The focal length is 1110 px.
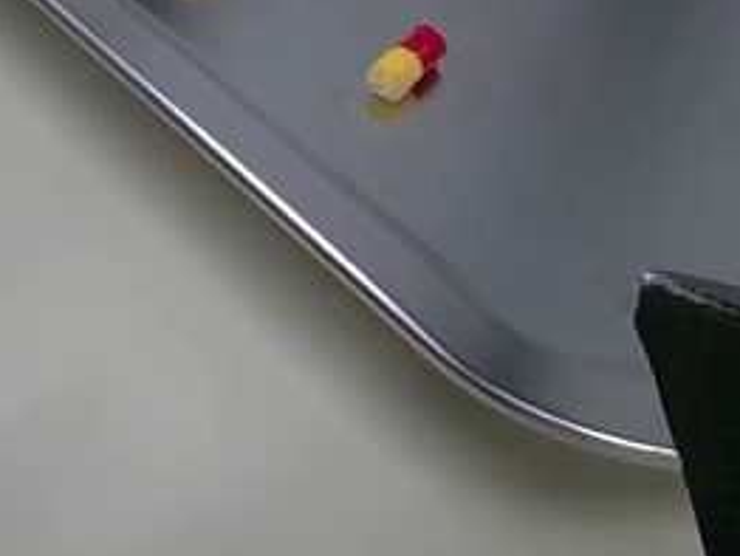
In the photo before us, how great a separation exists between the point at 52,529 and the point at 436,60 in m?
0.124

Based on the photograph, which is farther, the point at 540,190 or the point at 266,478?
the point at 540,190

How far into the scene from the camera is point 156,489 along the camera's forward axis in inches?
6.61

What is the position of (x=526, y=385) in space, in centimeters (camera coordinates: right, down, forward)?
(2.0, 1.4, 15.5)

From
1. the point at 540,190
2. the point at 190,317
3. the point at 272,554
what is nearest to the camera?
the point at 272,554

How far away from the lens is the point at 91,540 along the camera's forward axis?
0.529 ft

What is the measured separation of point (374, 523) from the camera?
0.169 metres

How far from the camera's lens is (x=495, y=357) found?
157mm

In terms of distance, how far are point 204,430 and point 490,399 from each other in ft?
0.155

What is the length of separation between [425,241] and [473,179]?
0.022 meters

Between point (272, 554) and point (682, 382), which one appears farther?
point (272, 554)

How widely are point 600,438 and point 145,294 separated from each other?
80mm

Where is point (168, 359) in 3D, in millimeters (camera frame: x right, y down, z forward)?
(-34, 14, 182)

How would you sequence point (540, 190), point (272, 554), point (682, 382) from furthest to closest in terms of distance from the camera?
point (540, 190) > point (272, 554) > point (682, 382)

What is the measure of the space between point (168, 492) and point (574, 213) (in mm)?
92

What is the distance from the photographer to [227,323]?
18.8 cm

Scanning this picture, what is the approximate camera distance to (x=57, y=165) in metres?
0.205

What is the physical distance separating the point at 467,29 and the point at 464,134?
32 mm

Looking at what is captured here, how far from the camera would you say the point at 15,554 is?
0.158 metres

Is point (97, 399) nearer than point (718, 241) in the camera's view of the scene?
Yes

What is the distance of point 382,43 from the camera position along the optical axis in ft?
0.765

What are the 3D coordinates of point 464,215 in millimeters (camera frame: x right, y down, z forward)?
(16, -11, 205)

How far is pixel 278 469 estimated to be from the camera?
0.566ft
